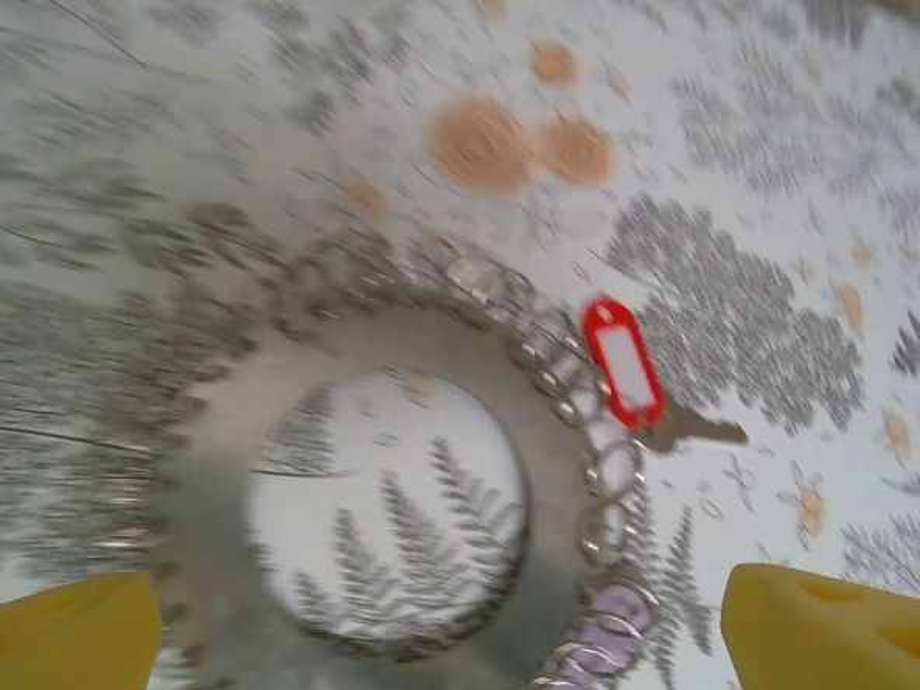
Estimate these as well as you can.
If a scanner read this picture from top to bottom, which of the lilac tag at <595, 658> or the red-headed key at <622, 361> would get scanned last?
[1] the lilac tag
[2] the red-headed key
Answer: [1]
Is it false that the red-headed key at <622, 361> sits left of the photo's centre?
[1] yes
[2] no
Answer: [1]
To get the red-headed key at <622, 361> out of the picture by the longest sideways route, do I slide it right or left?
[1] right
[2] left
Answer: [2]
